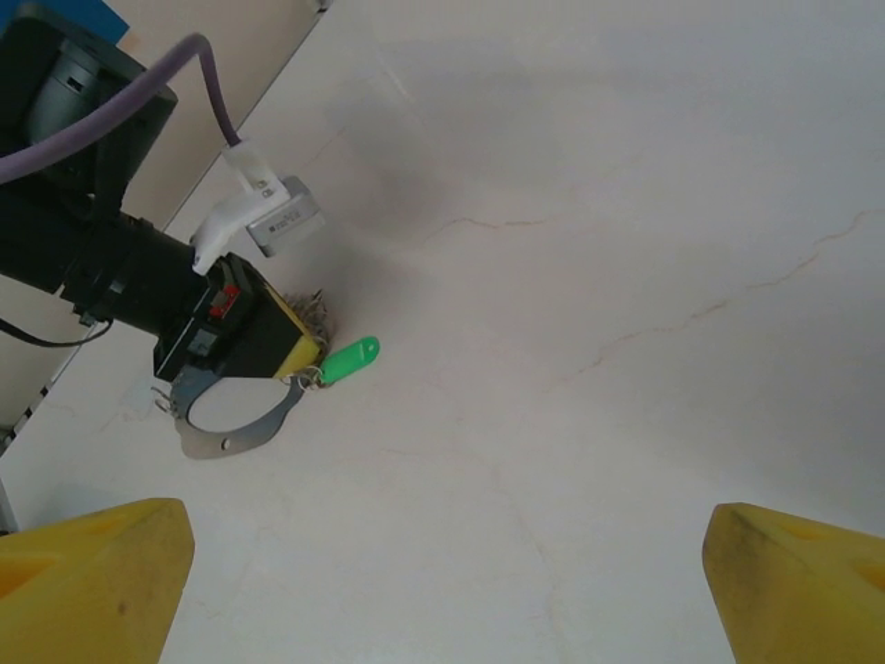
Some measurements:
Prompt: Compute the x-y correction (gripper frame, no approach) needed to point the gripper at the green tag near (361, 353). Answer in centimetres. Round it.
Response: 6 centimetres to the left / 11 centimetres down

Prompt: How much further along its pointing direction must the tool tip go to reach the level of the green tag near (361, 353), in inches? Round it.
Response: 10 inches

